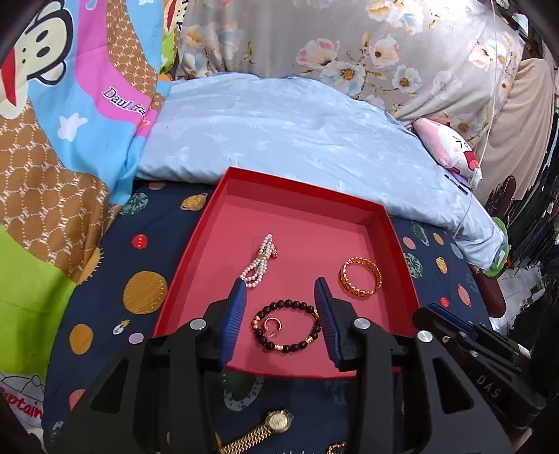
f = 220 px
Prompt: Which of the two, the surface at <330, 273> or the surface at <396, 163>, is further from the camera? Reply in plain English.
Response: The surface at <396, 163>.

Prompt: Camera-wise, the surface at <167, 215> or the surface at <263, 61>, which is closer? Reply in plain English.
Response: The surface at <167, 215> is in front.

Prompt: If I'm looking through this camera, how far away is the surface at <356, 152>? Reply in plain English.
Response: Close to 474 millimeters.

